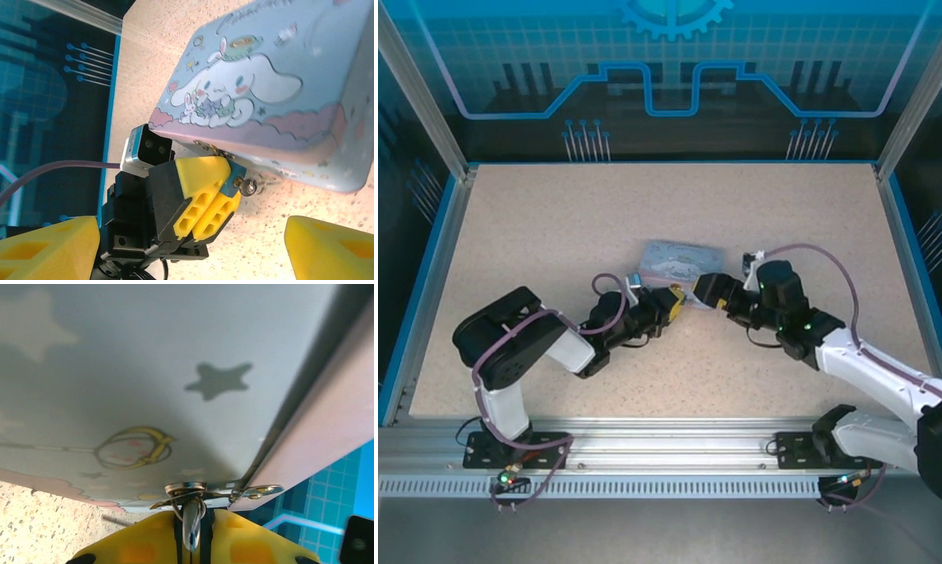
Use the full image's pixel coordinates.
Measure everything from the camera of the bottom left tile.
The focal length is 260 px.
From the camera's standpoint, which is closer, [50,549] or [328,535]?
[50,549]

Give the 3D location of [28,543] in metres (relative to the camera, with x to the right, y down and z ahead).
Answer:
(-0.082, 0.062, 0.133)

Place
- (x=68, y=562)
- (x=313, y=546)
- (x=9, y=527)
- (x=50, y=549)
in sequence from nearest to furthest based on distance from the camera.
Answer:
(x=68, y=562)
(x=9, y=527)
(x=50, y=549)
(x=313, y=546)

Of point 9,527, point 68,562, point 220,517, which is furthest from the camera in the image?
point 9,527

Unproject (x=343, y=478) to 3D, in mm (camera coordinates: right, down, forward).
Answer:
(391, 134, 639)

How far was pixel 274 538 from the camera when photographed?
0.226 feet

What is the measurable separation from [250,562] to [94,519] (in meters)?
0.17

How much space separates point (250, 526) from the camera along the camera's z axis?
0.08 metres

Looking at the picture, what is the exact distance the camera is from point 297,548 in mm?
64

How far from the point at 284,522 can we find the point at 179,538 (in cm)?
65.1

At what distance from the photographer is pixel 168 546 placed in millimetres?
65

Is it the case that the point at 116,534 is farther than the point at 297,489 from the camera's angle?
No

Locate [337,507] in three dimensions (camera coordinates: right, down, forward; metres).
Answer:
(0.368, 0.204, 0.626)

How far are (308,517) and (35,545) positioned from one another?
643 mm

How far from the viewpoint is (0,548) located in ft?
0.38

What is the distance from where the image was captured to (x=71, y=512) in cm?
16.7

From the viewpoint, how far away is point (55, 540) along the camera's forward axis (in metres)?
0.15

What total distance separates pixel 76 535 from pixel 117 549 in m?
0.14

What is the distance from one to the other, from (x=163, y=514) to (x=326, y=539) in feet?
2.23

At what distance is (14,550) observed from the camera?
12.4 cm

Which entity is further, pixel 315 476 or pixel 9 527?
pixel 315 476

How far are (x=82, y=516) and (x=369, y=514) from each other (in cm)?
68.7

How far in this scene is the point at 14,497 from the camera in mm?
118
